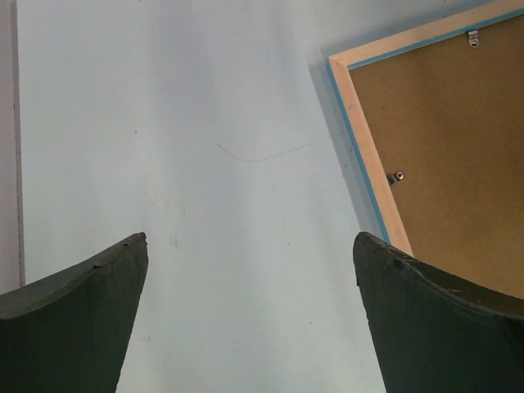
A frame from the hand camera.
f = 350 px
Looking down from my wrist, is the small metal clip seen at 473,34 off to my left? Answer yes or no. No.
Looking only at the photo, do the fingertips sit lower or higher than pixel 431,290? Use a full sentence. In the photo, the fingertips appear higher than pixel 431,290.
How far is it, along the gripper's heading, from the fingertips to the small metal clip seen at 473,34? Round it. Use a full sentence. The fingertips would draw even with the small metal clip seen at 473,34 after a forward move of 24 cm.
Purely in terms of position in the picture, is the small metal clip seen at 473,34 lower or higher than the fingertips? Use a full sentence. The small metal clip seen at 473,34 is higher in the picture.
